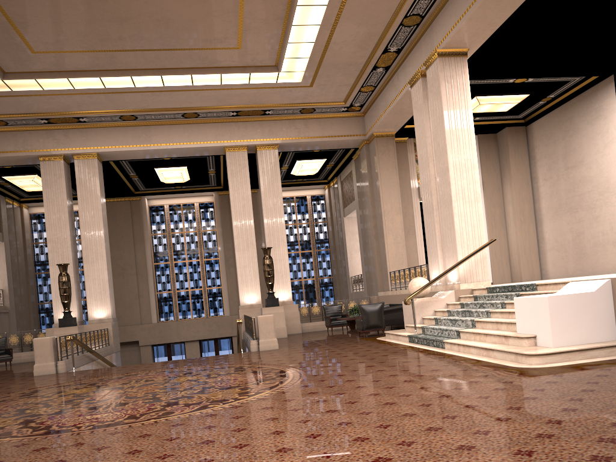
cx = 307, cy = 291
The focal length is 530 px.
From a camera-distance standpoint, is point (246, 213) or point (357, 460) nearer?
point (357, 460)

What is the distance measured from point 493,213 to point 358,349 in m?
11.0

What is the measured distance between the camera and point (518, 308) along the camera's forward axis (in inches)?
296

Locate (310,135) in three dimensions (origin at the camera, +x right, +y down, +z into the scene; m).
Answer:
(0.09, -5.24, 17.77)

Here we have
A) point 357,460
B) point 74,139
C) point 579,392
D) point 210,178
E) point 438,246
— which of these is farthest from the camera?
point 210,178

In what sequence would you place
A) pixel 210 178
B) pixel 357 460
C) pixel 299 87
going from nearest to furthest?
pixel 357 460
pixel 299 87
pixel 210 178

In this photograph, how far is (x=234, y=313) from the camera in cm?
2405

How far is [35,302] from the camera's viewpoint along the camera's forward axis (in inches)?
911

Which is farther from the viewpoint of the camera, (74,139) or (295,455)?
(74,139)

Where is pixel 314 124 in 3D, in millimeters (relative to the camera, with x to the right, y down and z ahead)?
(212, -5635, 17817)

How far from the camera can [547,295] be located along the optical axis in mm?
7026

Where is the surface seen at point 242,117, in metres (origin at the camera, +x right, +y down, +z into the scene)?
(-2.14, -5.71, 17.38)

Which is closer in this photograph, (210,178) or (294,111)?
(294,111)

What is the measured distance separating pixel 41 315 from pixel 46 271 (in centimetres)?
197

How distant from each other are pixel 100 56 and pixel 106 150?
167 inches

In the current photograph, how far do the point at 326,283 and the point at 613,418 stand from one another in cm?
2166

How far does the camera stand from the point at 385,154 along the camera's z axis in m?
17.6

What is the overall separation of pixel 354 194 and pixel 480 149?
5012 millimetres

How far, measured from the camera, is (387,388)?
5.85m

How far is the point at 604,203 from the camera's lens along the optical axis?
15123 mm

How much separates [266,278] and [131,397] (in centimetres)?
935

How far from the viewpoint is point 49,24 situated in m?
11.3

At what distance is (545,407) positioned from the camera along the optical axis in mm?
4336
